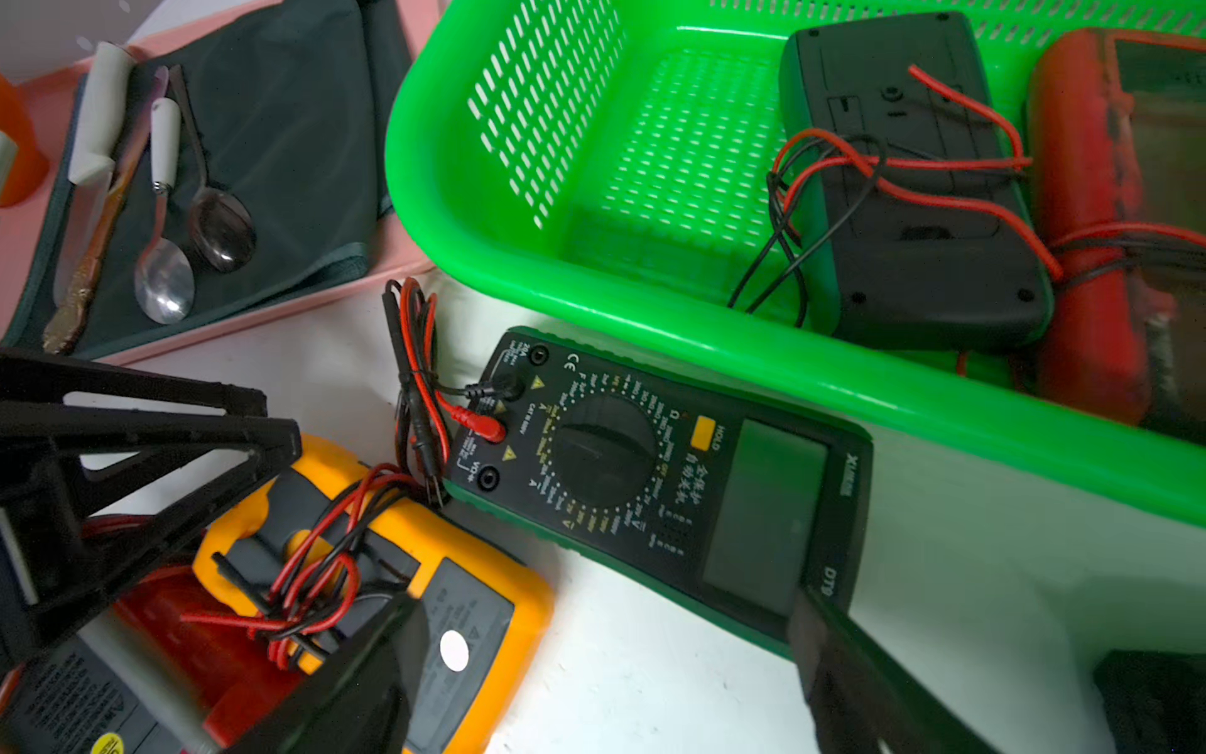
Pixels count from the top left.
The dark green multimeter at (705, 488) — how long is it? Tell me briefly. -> Estimated 0.162 m.
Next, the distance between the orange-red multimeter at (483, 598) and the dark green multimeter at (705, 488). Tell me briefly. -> Best guess: 0.092 m.
